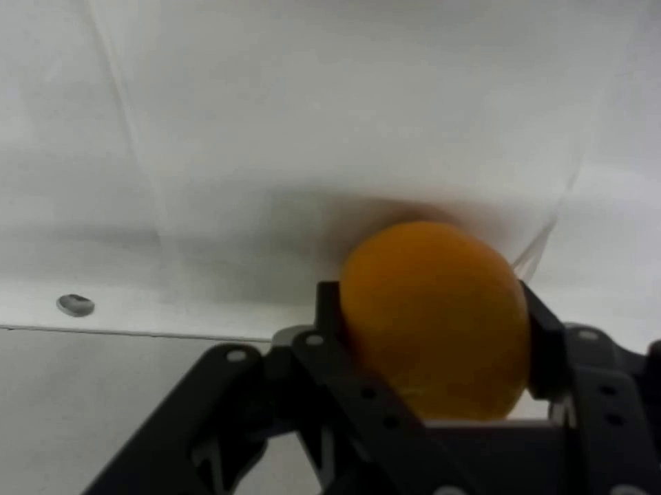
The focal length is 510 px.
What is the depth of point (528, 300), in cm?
14.6
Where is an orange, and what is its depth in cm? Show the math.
Location: (436, 309)
Endpoints: (345, 320), (528, 320)
Apparent size = 528 - 345 = 183 px
True size ≈ 4.9 cm
Depth = focal length · true size / apparent size = 510 · 4.9 / 183 = 13.7 cm
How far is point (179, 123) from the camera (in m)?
0.135
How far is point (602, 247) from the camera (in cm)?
17.7
